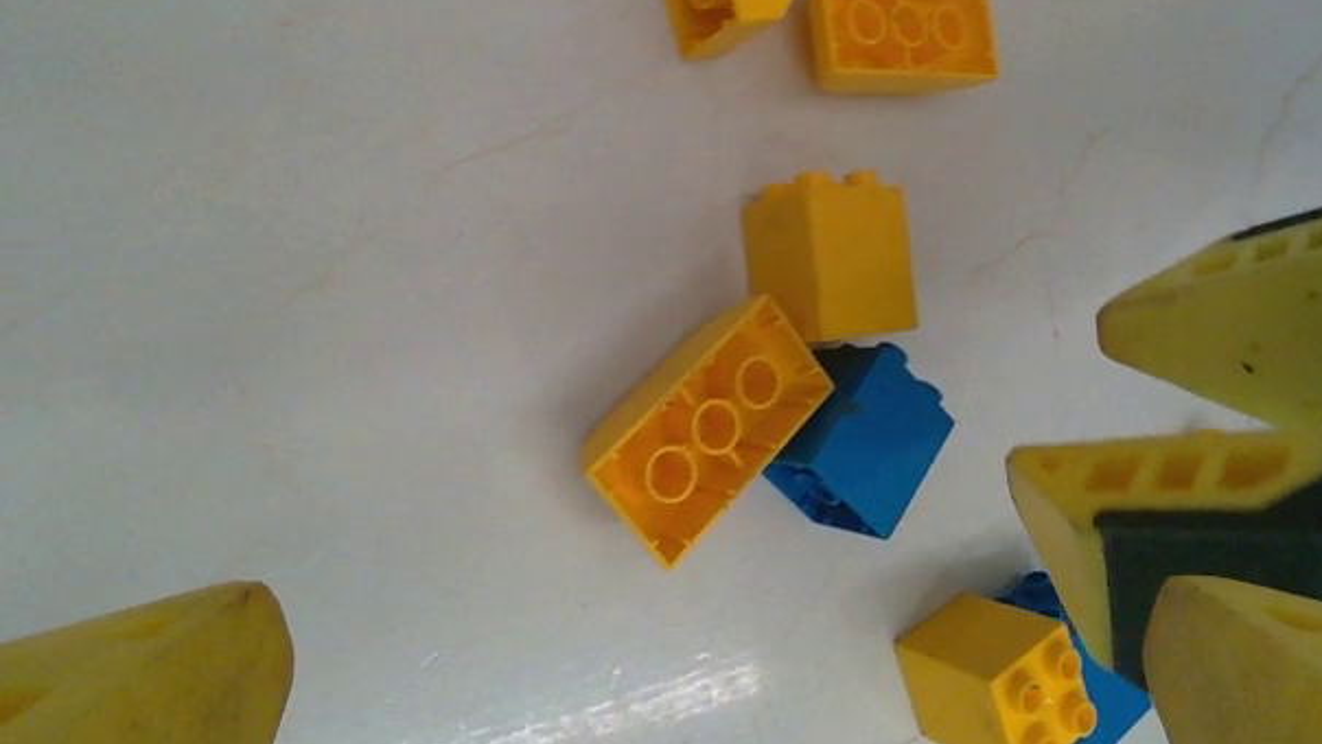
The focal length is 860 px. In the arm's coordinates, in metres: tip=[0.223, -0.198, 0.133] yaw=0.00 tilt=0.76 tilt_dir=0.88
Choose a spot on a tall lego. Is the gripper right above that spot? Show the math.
Tall lego: at (824, 241)
Going straight down, the gripper lands at: (445, 513)
Offset right in the picture ≈ 0.083 m
Offset up in the picture ≈ 0.063 m
Picture right, in the arm's axes = (cos(yaw), sin(yaw)) = (cos(0.00), sin(0.00)) = (1.000, 0.000)
Picture up, in the arm's axes = (-sin(yaw), cos(yaw)) = (0.000, 1.000)
Move = offset right × picture right + offset up × picture up = 0.083 × (1.000, 0.000) + 0.063 × (0.000, 1.000) = (0.083, 0.063) m
Goal = tip + move = (0.223, -0.198) + (0.083, 0.063) = (0.306, -0.135) m
Distance to move = √(0.083² + 0.063²) = 0.104 m
Lined up (within 0.02 m)? 0.104 ≥ 0.02, so no
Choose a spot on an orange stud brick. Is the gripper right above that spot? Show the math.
Orange stud brick: at (898, 31)
Going straight down, the gripper lands at: (445, 513)
Offset right in the picture ≈ 0.125 m
Offset up in the picture ≈ 0.132 m
Picture right, in the arm's axes = (cos(yaw), sin(yaw)) = (cos(0.00), sin(0.00)) = (1.000, 0.000)
Picture up, in the arm's axes = (-sin(yaw), cos(yaw)) = (0.000, 1.000)
Move = offset right × picture right + offset up × picture up = 0.125 × (1.000, 0.000) + 0.132 × (0.000, 1.000) = (0.125, 0.132) m
Goal = tip + move = (0.223, -0.198) + (0.125, 0.132) = (0.348, -0.066) m
Distance to move = √(0.125² + 0.132²) = 0.182 m
Lined up (within 0.02 m)? 0.182 ≥ 0.02, so no
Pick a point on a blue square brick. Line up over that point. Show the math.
Blue square brick: at (854, 469)
Going straight down, the gripper lands at: (445, 513)
Offset right in the picture ≈ 0.092 m
Offset up in the picture ≈ 0.007 m
Picture right, in the arm's axes = (cos(yaw), sin(yaw)) = (cos(0.00), sin(0.00)) = (1.000, 0.000)
Picture up, in the arm's axes = (-sin(yaw), cos(yaw)) = (0.000, 1.000)
Move = offset right × picture right + offset up × picture up = 0.092 × (1.000, 0.000) + 0.007 × (0.000, 1.000) = (0.092, 0.007) m
Goal = tip + move = (0.223, -0.198) + (0.092, 0.007) = (0.315, -0.191) m
Distance to move = √(0.092² + 0.007²) = 0.092 m
Lined up to begin with (within 0.02 m)? 0.092 ≥ 0.02, so no
